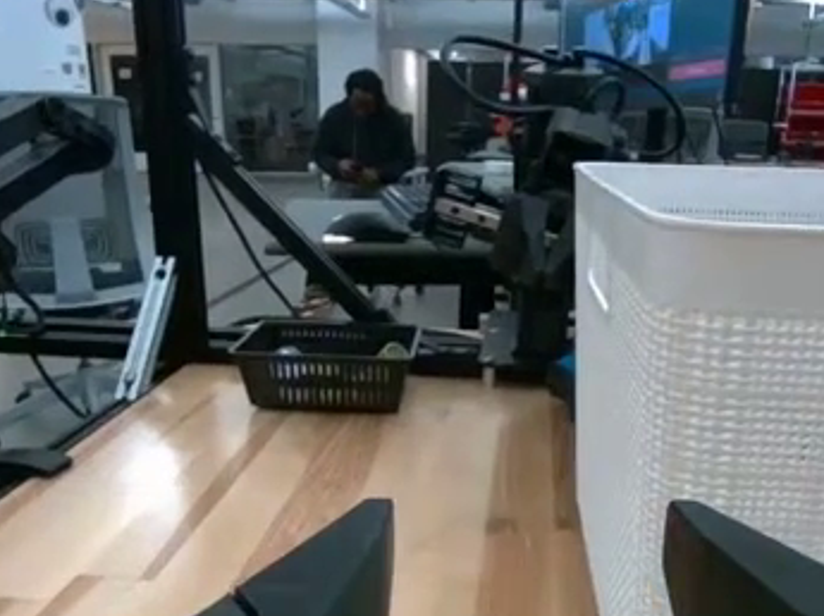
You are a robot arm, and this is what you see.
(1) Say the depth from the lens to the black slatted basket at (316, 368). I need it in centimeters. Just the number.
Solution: 65.2
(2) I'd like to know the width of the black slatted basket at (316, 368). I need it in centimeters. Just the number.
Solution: 14.3
